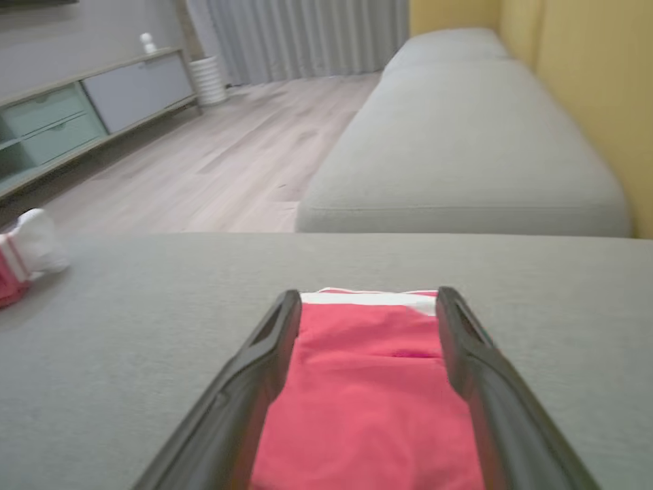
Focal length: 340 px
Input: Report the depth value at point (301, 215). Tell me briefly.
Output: Depth: 620 mm.
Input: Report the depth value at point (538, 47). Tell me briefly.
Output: Depth: 1213 mm.
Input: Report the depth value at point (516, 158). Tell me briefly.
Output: Depth: 552 mm.
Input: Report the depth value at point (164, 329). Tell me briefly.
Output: Depth: 339 mm.
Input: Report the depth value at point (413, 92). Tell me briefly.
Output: Depth: 984 mm.
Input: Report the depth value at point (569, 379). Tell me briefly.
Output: Depth: 212 mm.
